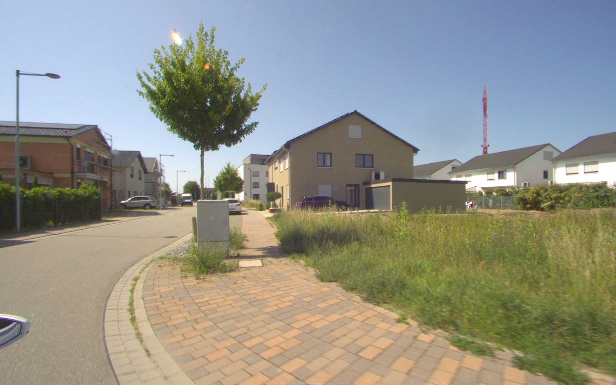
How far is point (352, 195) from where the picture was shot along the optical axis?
37.8 meters

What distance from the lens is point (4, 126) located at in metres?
25.3

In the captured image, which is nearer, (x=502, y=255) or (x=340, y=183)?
(x=502, y=255)

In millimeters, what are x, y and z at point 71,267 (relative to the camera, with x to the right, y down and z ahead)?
(-5191, 1452, 6911)

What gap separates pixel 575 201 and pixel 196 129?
30353 millimetres

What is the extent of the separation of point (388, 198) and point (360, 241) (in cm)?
1902

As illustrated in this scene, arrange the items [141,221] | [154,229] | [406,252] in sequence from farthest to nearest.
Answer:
[141,221]
[154,229]
[406,252]

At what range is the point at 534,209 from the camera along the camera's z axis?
31.0 meters

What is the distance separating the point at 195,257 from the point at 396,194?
20.4 meters

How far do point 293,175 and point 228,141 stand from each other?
19.6 meters

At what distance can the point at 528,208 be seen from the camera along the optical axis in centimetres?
3147

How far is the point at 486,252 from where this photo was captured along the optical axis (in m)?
6.27

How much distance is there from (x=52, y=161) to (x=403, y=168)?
3043 cm

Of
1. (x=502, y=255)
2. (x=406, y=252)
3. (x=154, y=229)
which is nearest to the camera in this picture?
(x=502, y=255)

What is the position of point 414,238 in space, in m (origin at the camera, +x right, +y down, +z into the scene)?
(2.66, 0.98, 7.89)

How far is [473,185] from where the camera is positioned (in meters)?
55.1

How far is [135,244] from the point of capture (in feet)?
33.8

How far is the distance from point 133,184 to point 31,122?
593 inches

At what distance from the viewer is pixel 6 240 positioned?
34.6 feet

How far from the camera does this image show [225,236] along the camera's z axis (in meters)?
7.91

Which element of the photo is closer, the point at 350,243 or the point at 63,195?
the point at 350,243

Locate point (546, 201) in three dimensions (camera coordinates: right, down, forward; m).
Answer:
(22.26, 0.24, 29.45)

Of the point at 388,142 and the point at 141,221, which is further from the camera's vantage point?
the point at 388,142
